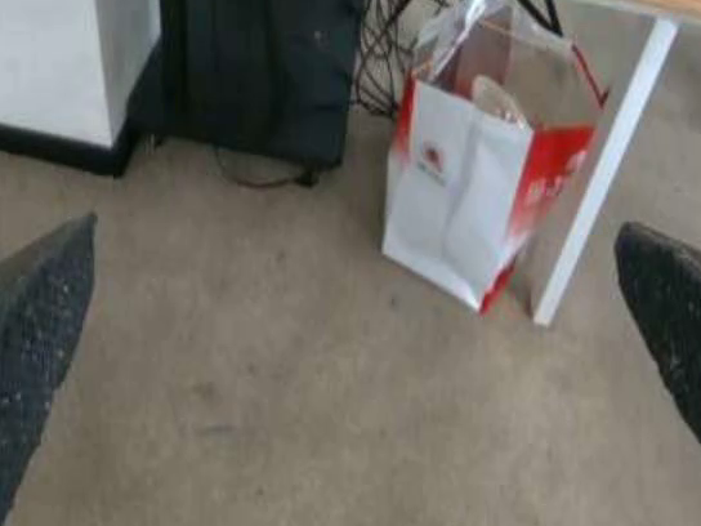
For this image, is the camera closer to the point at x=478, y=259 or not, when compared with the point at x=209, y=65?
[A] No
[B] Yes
B
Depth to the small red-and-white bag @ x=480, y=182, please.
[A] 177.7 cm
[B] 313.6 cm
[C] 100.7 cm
C
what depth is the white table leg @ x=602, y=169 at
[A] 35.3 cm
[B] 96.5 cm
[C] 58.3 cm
B
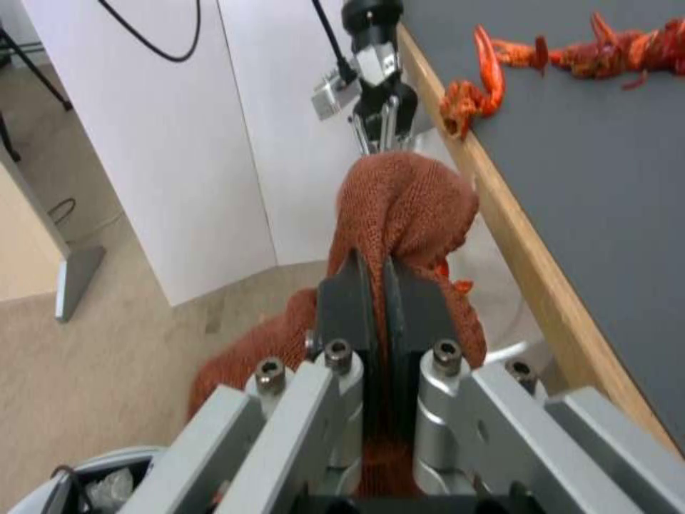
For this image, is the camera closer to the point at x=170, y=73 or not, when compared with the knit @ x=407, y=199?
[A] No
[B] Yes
A
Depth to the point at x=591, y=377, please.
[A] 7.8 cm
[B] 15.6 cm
B
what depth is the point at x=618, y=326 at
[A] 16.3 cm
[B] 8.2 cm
A
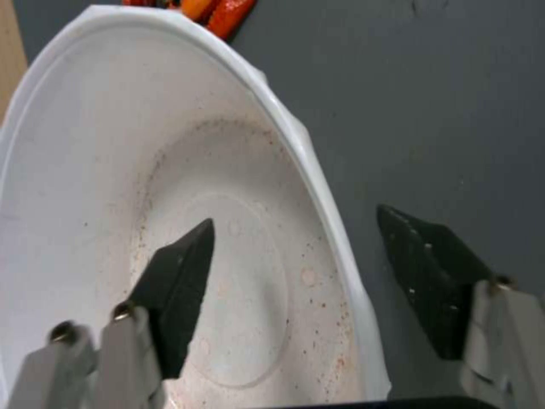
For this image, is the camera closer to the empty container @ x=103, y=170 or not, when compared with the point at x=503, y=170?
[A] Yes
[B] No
B
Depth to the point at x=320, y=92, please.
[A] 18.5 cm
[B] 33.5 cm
A
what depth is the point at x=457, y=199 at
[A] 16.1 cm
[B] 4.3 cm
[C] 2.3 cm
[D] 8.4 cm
A
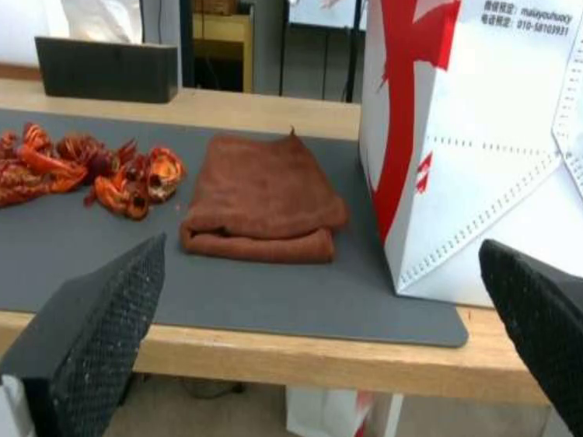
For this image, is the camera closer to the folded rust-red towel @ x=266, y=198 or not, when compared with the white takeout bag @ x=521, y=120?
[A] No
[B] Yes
A
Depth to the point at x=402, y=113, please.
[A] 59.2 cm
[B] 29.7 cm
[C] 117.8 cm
B
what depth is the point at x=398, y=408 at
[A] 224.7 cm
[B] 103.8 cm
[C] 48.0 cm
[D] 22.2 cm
B
